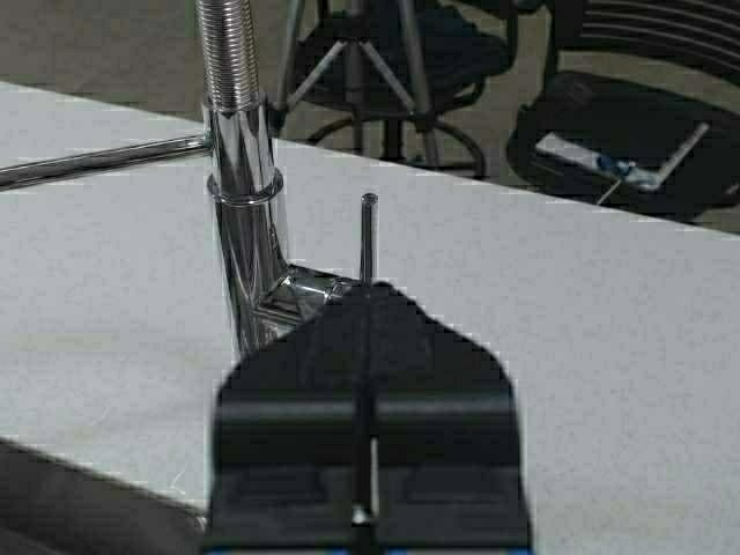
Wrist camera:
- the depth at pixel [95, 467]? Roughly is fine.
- 50 centimeters
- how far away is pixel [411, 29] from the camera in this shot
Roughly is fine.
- 127 centimeters
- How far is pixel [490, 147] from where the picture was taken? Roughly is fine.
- 241 centimeters
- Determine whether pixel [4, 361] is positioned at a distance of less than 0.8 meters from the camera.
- Yes
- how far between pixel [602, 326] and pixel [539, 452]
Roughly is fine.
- 15 centimeters
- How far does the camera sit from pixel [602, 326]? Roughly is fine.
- 63 centimeters
